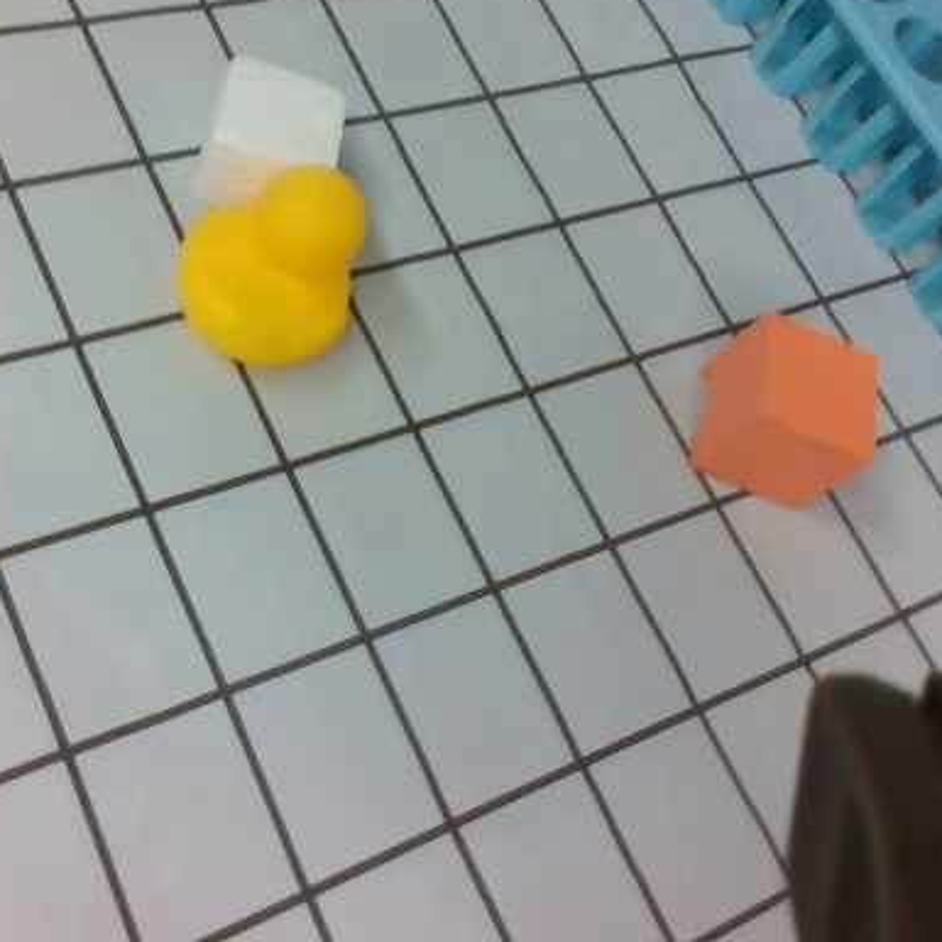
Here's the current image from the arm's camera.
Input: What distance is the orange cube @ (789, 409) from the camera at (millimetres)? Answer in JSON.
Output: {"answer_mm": 403}
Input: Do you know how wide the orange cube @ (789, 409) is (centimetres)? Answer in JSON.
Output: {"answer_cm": 5.3}
